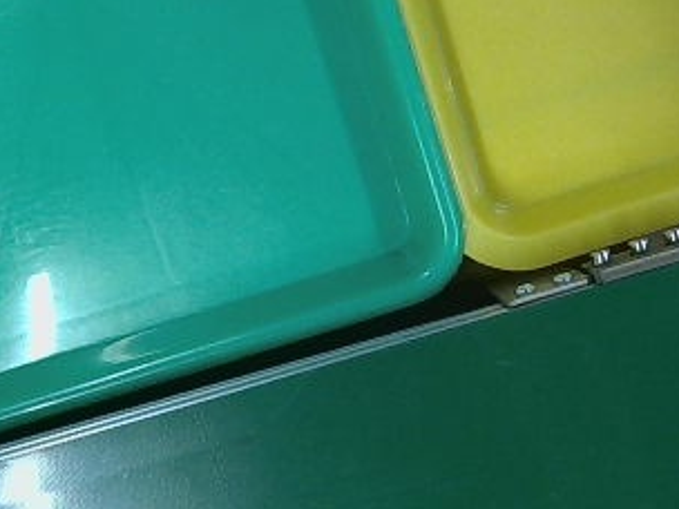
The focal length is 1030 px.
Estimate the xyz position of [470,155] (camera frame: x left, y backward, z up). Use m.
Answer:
(-0.055, -0.438, 0.042)

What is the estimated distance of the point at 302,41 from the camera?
435 mm

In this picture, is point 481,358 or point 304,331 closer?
point 481,358

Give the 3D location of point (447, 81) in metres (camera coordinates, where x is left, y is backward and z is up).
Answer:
(-0.045, -0.434, 0.072)

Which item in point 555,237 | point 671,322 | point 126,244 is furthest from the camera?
point 126,244

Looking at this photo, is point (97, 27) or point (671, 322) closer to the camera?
point (671, 322)

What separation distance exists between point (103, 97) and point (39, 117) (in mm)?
29

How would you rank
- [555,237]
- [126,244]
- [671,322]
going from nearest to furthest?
[671,322] < [555,237] < [126,244]

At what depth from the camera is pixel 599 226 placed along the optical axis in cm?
41.8

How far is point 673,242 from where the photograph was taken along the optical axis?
388 mm

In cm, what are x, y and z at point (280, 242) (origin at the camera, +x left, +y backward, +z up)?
(2.5, -44.5, 0.5)

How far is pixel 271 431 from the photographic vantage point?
0.392 metres

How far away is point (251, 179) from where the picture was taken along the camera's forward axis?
443 millimetres

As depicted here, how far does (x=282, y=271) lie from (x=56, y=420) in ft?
0.379

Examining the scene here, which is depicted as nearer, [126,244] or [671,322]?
[671,322]

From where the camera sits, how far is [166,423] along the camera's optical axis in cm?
39.3

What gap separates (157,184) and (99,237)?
0.113 feet

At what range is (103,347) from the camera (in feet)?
1.481

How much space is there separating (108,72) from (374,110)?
0.112 metres

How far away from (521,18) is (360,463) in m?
0.197

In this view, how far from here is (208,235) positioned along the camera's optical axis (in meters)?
0.447

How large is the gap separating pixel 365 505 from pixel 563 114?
0.606 ft

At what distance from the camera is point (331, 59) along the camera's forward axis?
43.5 cm
